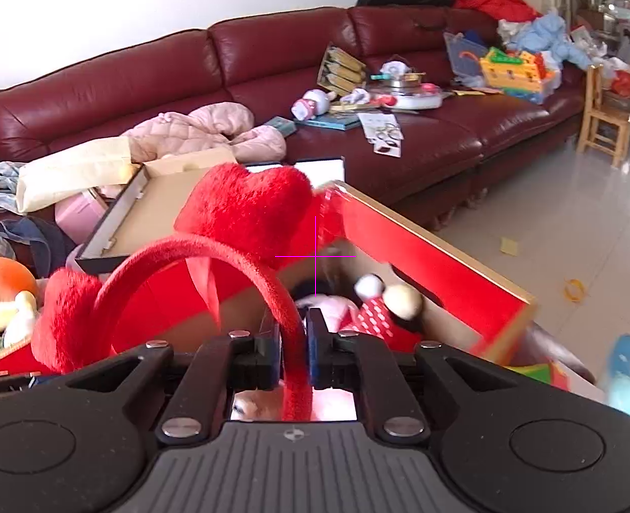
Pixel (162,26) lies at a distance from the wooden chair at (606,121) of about 2.7 metres.
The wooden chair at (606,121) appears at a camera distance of 1.8 metres.
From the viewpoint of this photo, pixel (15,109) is 0.9 metres away.
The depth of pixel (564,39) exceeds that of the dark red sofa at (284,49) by 0.4 metres.
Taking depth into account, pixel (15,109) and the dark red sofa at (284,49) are 1.1 metres apart.
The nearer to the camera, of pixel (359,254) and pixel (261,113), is pixel (359,254).
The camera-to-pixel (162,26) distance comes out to 1.3 metres.
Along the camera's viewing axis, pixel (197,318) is 0.4 metres out.
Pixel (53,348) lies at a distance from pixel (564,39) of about 2.9 metres.
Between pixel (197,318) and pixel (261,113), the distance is 1.2 metres.
